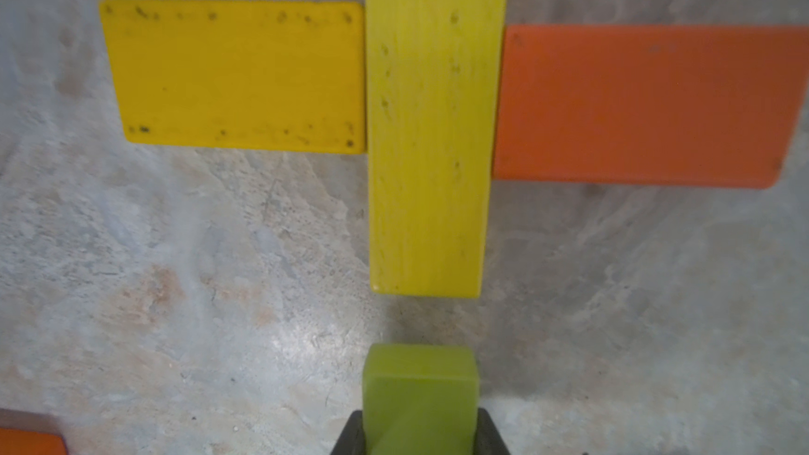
Prompt: Measure the orange block near <646, 105> to the lime block near <419, 397>, straight line.
Response: Approximately 7.9 centimeters.

Prompt: How far is the yellow block near <234, 77> from me, looking through this camera?
Response: Approximately 7.2 centimeters.

Prompt: Along whichever side is longest, how long is the yellow block near <234, 77>?
Response: Approximately 6.0 centimeters.

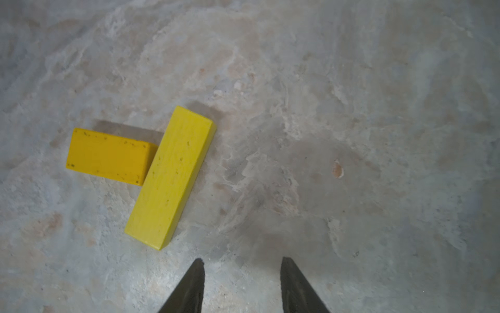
Prompt: Measure the darker yellow block near <108, 157> to the lemon-yellow block near <170, 176>, straight line.
Response: Approximately 4.9 centimeters.

Prompt: How far is the darker yellow block near <108, 157> from me, looking through this camera?
Response: Approximately 12.6 centimeters.

Prompt: Along whichever side is longest, how long is the darker yellow block near <108, 157>?
Response: Approximately 6.2 centimeters.

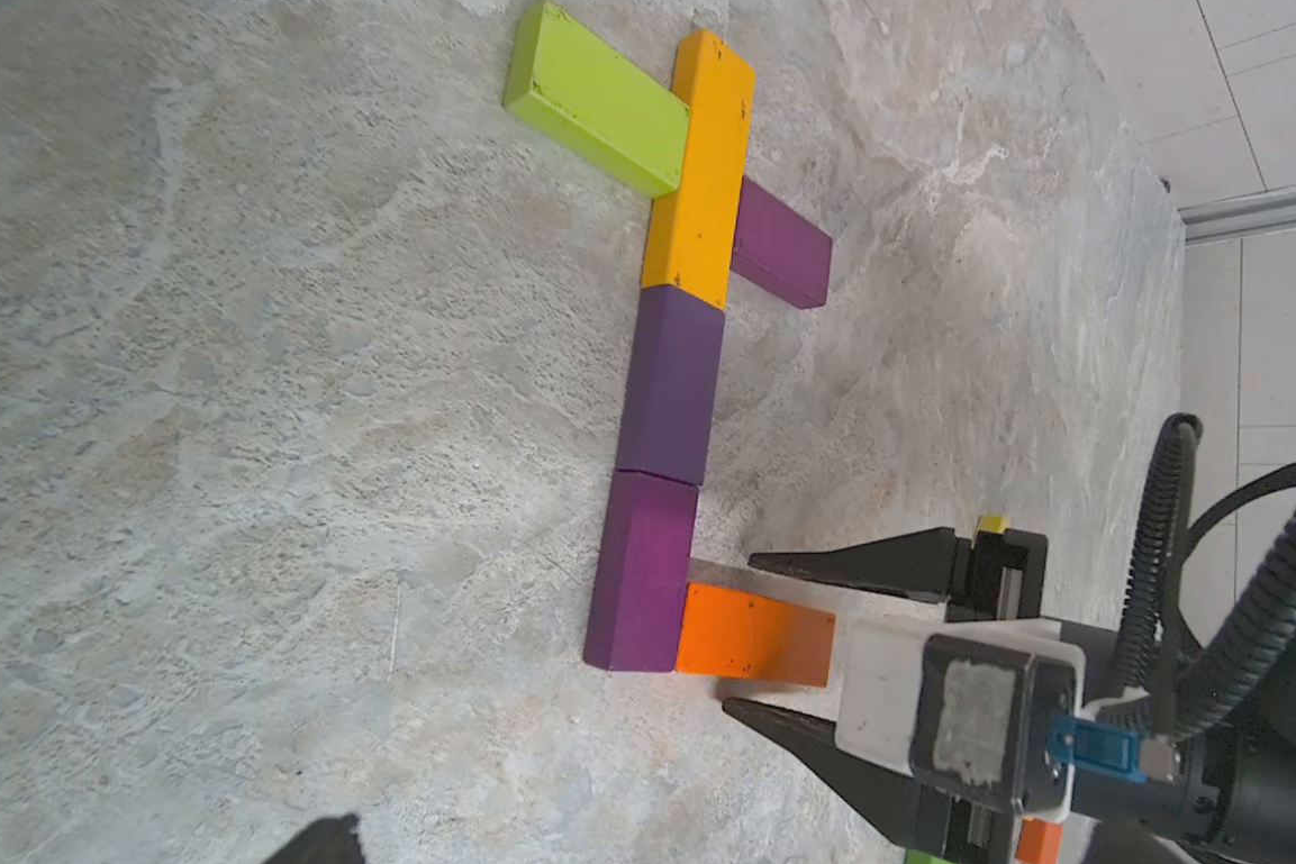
Prompt: Measure the yellow-orange block near <701, 157> to the lime block near <594, 97>, straight line.
Response: Approximately 4.6 centimeters.

Prompt: How far is the lime block near <594, 97> from me, looking through this camera?
Response: Approximately 23.2 centimeters.

Prompt: Along whichever side is longest, how long is the lime block near <594, 97>?
Response: Approximately 6.3 centimeters.

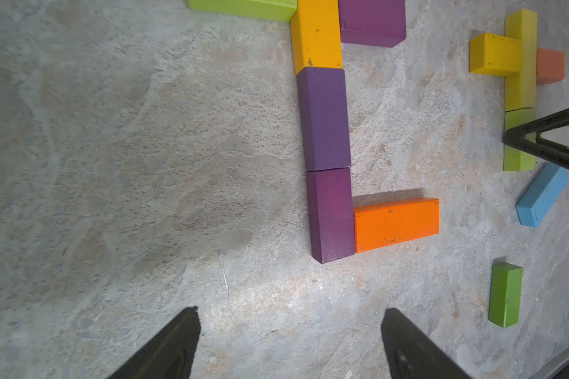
Prompt: Measure the lime block near <518, 119> to the purple blocks near <324, 117>, straight line.
Response: Approximately 23.1 centimeters.

Prompt: How far is the purple blocks from me, looking through this camera?
Response: Approximately 14.1 centimeters.

